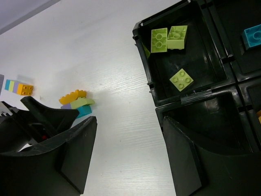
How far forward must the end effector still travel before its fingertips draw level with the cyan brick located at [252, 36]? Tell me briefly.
Looks like 16.3cm.

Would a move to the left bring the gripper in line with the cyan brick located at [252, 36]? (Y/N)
N.

